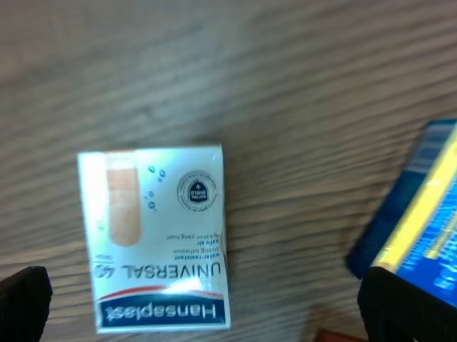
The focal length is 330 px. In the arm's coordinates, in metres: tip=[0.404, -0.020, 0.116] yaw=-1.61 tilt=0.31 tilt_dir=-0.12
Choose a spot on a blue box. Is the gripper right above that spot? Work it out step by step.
Blue box: pixel (442, 237)
Going straight down, the gripper lands at: (196, 212)
Offset right in the image ~ 0.143 m
Offset up in the image ~ -0.016 m
Image right, in the arm's axes = (cos(yaw), sin(yaw)) = (cos(-1.61), sin(-1.61)) = (-0.039, -0.999)
Image up, in the arm's axes = (-sin(yaw), cos(yaw)) = (0.999, -0.039)
Move = offset right * image right + offset up * image up = 0.143 * (-0.039, -0.999) + (-0.016) * (0.999, -0.039) = (-0.022, -0.142) m
New position = tip + move = (0.404, -0.020) + (-0.022, -0.142) = (0.382, -0.162) m
Length of the move = sqrt((-0.022)**2 + (-0.142)**2) = 0.144 m
Lined up (within 0.02 m)? 0.144 >= 0.02, so no
